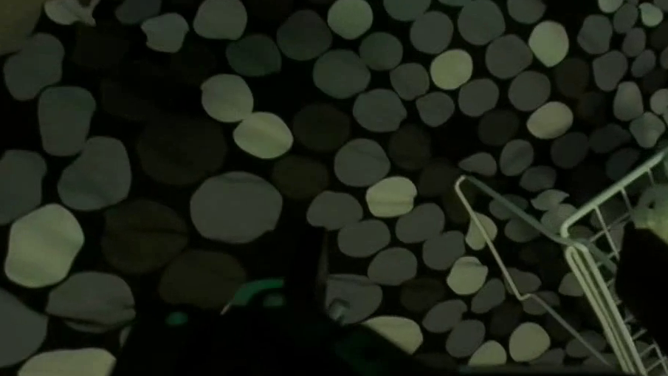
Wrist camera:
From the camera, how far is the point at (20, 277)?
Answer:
54.5 centimeters.
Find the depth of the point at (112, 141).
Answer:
55.0 centimeters.
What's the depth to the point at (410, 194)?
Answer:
56.6 centimeters.
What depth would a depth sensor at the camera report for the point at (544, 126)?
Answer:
55.8 centimeters.
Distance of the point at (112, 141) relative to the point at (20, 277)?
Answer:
15.7 centimeters.
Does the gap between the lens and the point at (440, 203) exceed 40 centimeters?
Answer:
Yes.
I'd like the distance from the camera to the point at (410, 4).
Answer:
51.0 centimeters.
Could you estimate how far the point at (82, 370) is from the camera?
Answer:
55.7 centimeters.
